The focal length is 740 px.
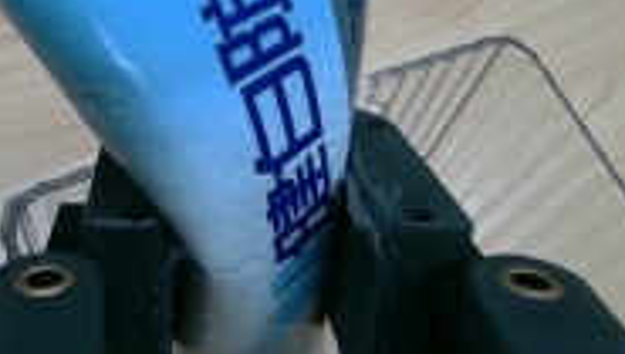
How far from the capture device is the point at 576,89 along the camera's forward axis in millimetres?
319

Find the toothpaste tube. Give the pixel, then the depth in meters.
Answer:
(201, 5), 0.066 meters

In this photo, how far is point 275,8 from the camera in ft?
0.233

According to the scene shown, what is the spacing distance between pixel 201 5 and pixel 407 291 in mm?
37

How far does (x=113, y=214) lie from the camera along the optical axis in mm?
76

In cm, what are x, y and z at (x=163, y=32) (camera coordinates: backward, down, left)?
(-6.4, -1.3, 1.3)

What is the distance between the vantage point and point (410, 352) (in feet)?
0.272

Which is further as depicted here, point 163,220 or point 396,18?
point 396,18

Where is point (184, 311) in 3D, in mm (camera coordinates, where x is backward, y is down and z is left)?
(-84, 15, 15)

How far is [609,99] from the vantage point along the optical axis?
0.320 meters

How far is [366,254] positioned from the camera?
82mm

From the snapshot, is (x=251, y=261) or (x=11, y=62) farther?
(x=11, y=62)

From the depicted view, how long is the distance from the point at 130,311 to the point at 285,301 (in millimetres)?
18

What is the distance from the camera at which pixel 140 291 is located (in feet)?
0.249

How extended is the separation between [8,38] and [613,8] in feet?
0.859

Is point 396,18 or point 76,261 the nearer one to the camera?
point 76,261

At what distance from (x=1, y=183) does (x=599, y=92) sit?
237mm

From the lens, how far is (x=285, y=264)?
0.084 m
